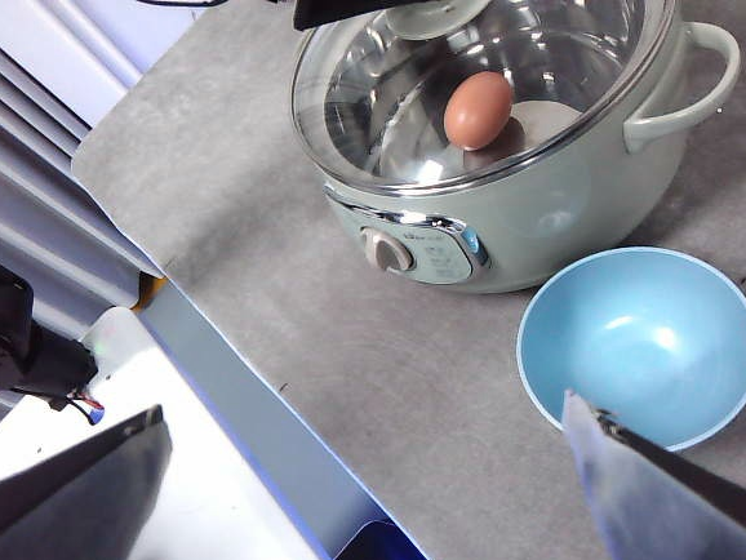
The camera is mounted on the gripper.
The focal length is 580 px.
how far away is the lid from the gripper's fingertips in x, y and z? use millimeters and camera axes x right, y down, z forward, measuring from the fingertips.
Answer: 3, -194, 317
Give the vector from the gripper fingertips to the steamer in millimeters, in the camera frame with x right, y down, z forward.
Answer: 79, -80, 184
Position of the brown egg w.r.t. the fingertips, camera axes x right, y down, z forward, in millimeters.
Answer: 71, -161, 262
